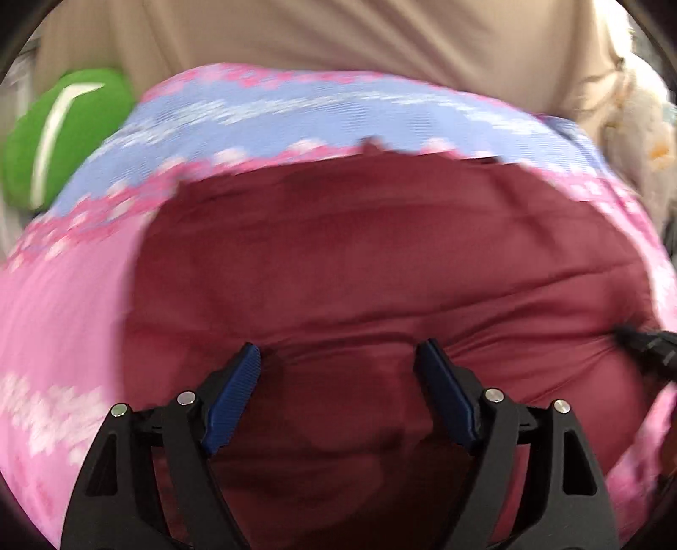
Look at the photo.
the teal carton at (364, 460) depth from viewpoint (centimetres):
Teal carton not visible
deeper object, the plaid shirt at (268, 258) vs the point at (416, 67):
Not visible
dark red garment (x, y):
(381, 262)
